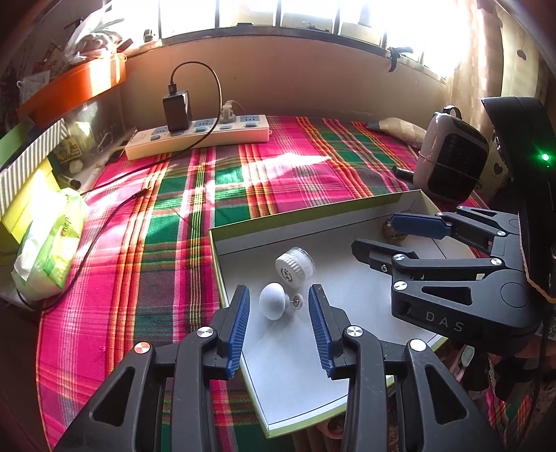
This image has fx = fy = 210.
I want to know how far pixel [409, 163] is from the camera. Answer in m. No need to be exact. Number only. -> 0.33
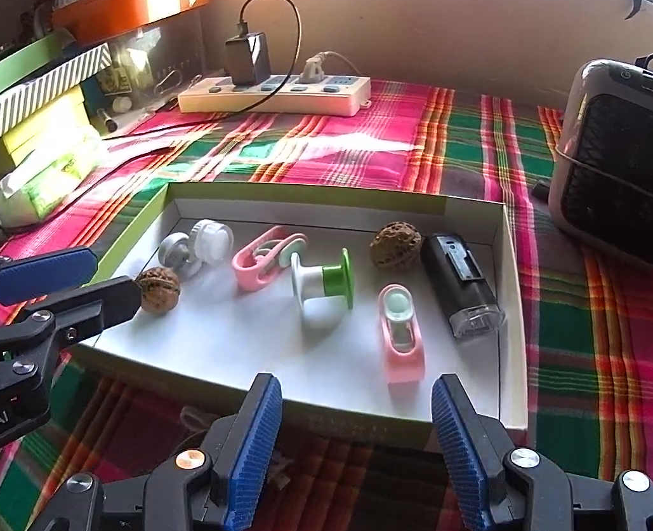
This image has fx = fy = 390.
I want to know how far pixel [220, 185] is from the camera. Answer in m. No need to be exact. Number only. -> 0.26
